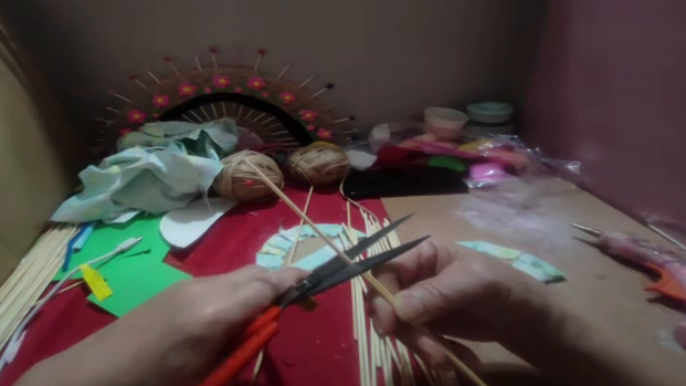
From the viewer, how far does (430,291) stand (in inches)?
8.73

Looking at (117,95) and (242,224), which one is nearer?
(242,224)

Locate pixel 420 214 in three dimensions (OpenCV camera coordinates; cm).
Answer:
(8.7, 3.0, 45.3)

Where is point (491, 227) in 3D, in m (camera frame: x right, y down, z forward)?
(0.157, 0.044, 0.439)

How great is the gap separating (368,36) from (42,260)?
61.2 cm

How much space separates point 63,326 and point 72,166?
0.295m

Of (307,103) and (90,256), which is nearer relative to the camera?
(90,256)

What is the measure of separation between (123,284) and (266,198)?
204mm

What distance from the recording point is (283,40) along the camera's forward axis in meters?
0.498

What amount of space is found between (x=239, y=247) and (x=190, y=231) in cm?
6.6

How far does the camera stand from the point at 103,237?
40.1 cm

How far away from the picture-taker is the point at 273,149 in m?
0.545

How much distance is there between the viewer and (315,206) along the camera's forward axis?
18.49 inches

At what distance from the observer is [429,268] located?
24.1 centimetres

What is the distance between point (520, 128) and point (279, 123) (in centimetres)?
38.9

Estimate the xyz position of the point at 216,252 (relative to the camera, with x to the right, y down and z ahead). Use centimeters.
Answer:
(-13.9, 8.5, 39.4)

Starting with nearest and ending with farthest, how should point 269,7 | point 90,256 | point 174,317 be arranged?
point 174,317 < point 90,256 < point 269,7

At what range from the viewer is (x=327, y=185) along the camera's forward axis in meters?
0.494

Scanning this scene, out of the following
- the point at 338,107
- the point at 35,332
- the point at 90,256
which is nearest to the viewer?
the point at 35,332

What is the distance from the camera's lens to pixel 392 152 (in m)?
0.585

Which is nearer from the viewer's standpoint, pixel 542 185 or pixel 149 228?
pixel 149 228

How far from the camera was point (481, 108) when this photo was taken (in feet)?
1.874

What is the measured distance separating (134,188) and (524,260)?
1.465ft
